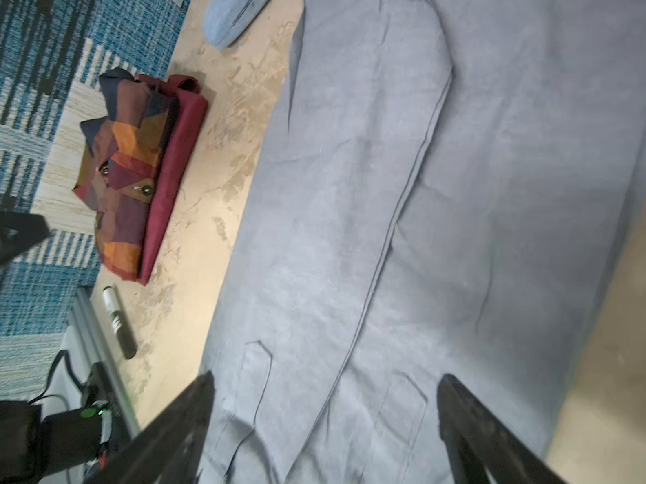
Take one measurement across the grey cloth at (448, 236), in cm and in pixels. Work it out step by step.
Actual size: about 26.0 cm
Edge pixels: (253, 181), (606, 281)
Apparent size = sqrt((606 - 253)^2 + (281 - 181)^2) = 367 px
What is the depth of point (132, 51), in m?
0.517
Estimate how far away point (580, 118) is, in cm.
13.7
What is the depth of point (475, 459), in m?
0.079
